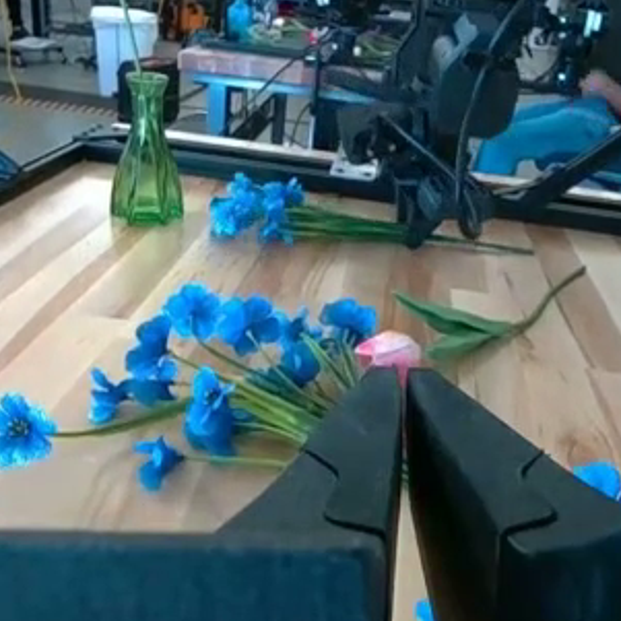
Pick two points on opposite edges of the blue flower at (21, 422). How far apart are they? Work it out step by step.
Actual span ≈ 2.9 cm
Edge pixels: (21, 397), (21, 465)
Span in pixels = 465 - 397 = 68 px
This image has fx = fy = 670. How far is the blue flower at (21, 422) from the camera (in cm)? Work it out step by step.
Depth = focal length · actual span / span in pixels = 670 · 2.9 / 68 = 28.6 cm
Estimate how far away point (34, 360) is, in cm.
39.9
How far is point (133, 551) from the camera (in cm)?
3.4
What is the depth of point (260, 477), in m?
0.329
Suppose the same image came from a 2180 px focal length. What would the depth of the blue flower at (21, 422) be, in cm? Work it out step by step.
Depth = focal length · actual span / span in pixels = 2180 · 2.9 / 68 = 93.0 cm
